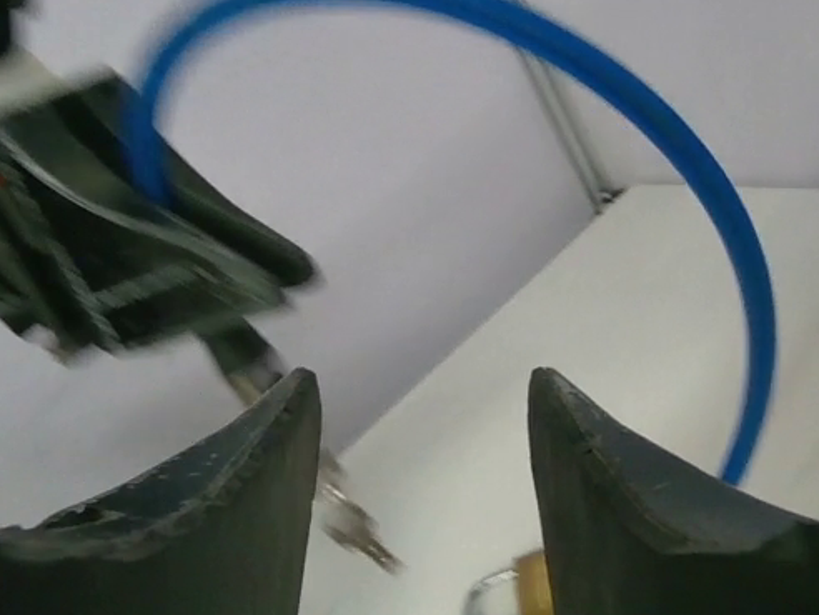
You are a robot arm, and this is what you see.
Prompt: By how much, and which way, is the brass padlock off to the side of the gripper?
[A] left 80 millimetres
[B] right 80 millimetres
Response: [B]

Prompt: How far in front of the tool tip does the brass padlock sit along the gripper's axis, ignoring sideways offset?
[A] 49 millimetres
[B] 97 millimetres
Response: [B]

